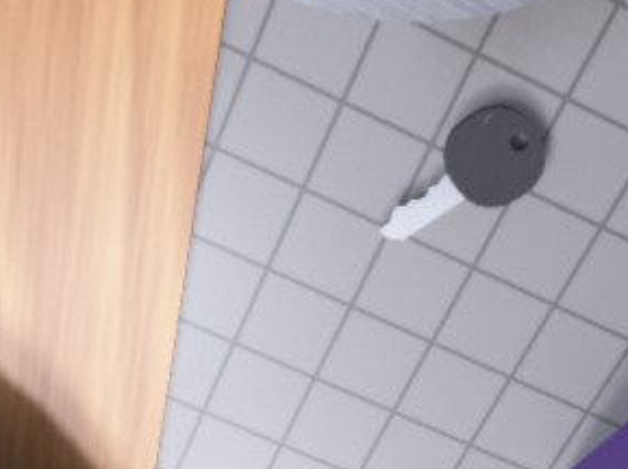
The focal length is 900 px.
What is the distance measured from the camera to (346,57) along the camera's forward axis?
19.8cm

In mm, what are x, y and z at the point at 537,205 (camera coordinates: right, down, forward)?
(51, -7, 203)

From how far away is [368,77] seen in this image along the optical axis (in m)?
0.20

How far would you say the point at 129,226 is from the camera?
21.5 centimetres

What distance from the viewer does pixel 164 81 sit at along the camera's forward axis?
0.20 meters

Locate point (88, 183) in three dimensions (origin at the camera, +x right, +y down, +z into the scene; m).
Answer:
(-0.051, -0.011, 0.213)

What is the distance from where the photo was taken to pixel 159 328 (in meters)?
0.22

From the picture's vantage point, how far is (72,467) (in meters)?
0.24

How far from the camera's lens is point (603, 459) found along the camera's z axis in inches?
8.47

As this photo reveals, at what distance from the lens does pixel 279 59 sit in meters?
0.20
